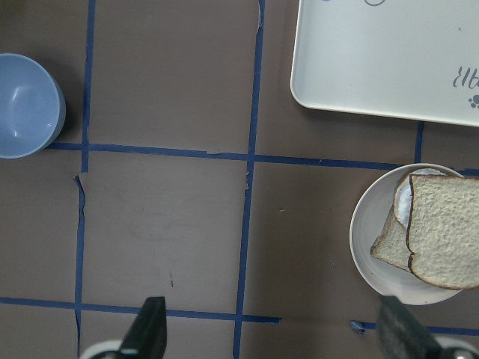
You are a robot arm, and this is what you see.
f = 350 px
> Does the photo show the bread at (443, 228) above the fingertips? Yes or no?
Yes.
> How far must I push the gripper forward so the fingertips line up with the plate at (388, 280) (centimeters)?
Roughly 33.2 cm ahead of the tips.
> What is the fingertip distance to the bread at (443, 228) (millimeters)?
approx 386 mm
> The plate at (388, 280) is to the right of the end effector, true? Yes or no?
Yes.
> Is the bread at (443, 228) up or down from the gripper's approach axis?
In the gripper's frame, the vertical direction toward the bread at (443, 228) is down.
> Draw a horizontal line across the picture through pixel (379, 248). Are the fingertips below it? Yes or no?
Yes.
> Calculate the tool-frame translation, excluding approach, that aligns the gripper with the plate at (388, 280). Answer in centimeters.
It's 20.1 cm to the right and 12.3 cm down in the gripper's frame.
